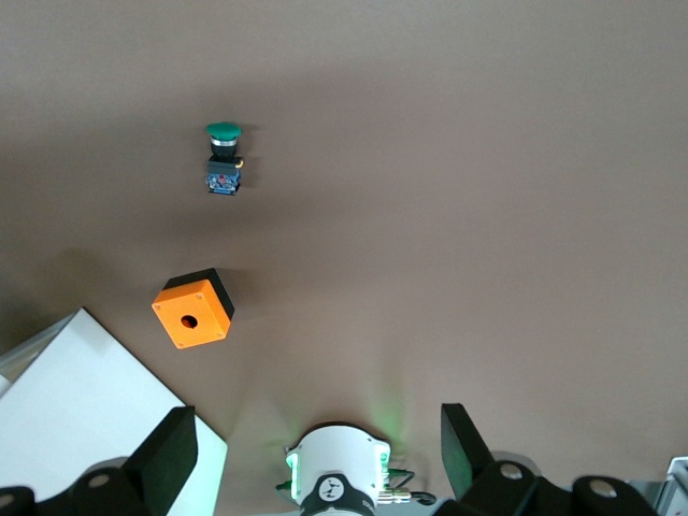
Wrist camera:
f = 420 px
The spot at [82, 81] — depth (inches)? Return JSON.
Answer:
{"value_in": 18}
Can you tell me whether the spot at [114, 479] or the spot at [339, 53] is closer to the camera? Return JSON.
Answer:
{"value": "spot at [114, 479]"}
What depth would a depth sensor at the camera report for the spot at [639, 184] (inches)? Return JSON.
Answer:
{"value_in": 21}
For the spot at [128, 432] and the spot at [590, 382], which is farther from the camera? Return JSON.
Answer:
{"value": "spot at [590, 382]"}
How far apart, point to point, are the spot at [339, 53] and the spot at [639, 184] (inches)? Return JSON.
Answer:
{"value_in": 16}
